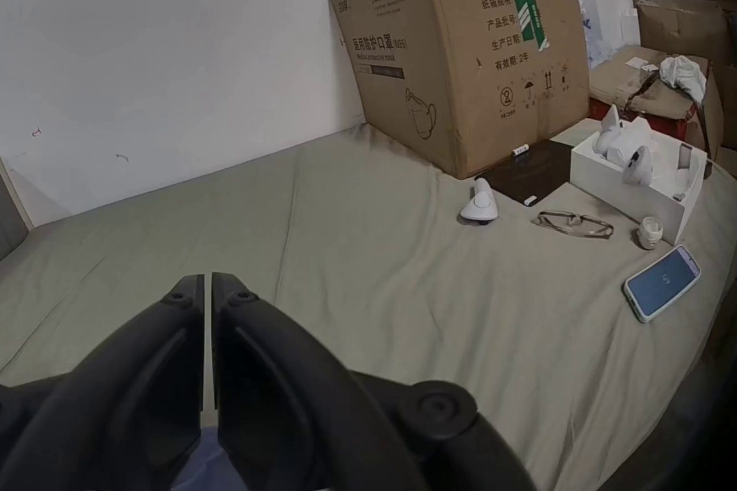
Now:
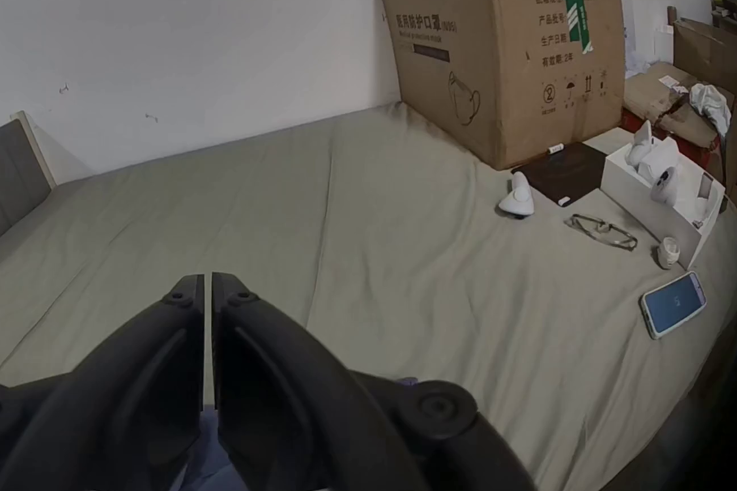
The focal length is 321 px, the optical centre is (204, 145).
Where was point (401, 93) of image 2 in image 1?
[365, 115]
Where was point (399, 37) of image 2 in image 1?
[357, 60]
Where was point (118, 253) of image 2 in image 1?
[89, 289]
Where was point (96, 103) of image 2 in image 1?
[68, 144]
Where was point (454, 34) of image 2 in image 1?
[405, 51]
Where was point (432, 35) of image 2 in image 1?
[386, 55]
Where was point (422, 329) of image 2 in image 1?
[382, 343]
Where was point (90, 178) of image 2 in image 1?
[66, 218]
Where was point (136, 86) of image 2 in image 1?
[106, 126]
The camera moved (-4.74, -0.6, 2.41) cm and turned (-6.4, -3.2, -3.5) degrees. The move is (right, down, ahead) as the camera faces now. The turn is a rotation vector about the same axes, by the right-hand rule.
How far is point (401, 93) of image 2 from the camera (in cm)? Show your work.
In image 1: (365, 115)
Lens distortion: too large to triangulate
Depth: about 101.1 cm
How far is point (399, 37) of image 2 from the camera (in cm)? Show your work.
In image 1: (357, 60)
Lens distortion: too large to triangulate
Depth: about 88.8 cm
